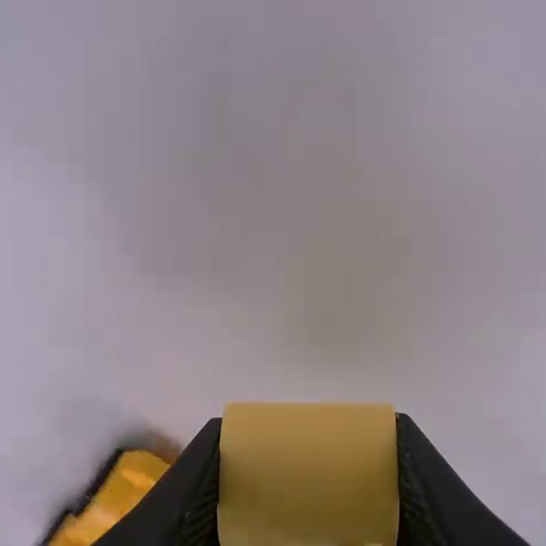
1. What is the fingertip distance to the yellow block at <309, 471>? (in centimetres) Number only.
1.8
